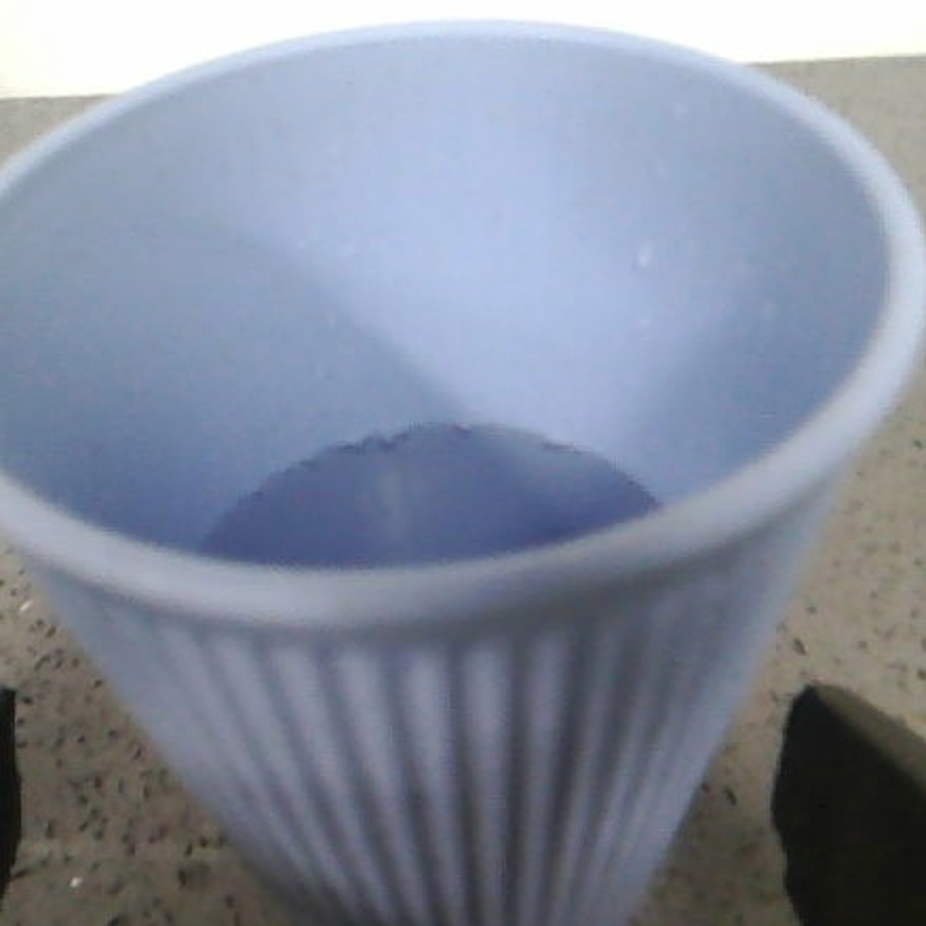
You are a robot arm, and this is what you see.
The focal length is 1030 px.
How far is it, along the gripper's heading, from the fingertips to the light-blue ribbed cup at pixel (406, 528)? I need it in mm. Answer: approx. 26 mm
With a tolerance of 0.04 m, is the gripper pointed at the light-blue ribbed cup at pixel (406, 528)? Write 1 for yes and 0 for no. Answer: 1
